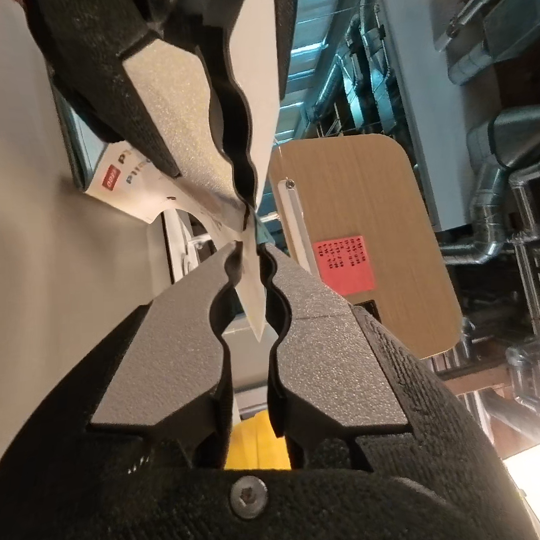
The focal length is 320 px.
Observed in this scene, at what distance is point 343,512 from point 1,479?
58mm

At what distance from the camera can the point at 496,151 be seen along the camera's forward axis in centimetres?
259.2

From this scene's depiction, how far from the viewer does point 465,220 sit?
9.370 feet

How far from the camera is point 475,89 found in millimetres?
2849

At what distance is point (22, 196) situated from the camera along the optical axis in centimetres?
13.8

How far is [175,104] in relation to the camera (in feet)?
0.344

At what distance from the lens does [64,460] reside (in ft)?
0.184

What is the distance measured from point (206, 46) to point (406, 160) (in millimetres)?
479

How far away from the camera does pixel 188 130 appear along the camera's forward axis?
112 mm

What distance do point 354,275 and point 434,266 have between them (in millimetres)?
134

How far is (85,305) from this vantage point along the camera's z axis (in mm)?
167

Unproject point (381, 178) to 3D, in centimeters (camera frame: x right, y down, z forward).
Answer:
(16.6, -13.9, 49.9)

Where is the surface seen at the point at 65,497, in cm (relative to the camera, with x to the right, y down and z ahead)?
(-3.4, 3.8, 5.1)

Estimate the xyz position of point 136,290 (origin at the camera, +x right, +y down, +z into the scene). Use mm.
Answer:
(-104, 16, 243)

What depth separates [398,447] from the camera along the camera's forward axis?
0.203 ft
